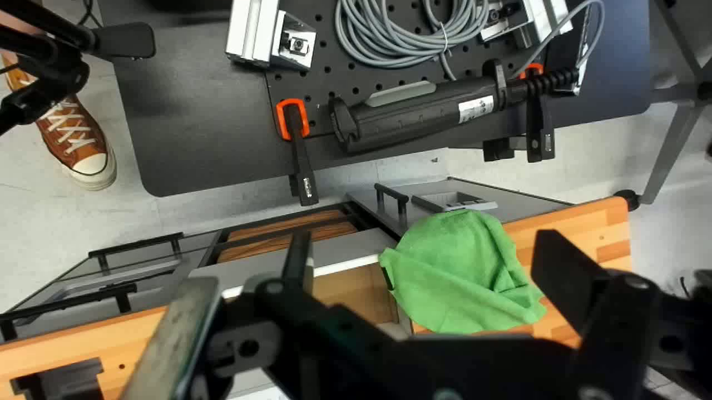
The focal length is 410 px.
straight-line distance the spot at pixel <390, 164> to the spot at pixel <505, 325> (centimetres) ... 64
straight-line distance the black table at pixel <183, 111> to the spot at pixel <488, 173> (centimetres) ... 101
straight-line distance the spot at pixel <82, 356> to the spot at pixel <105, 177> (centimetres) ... 33
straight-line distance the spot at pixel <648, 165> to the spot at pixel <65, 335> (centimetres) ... 159
